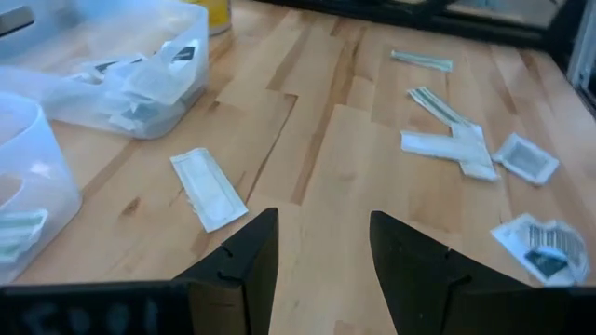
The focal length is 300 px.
Q: Please report the left/right offset of the long pale strip packet @ (x=216, y=201) from the gripper. In m, please.
A: Left: 0.079 metres
Q: Give the depth of the long pale strip packet @ (x=216, y=201) relative to the camera. In m, please.
A: 0.246 metres
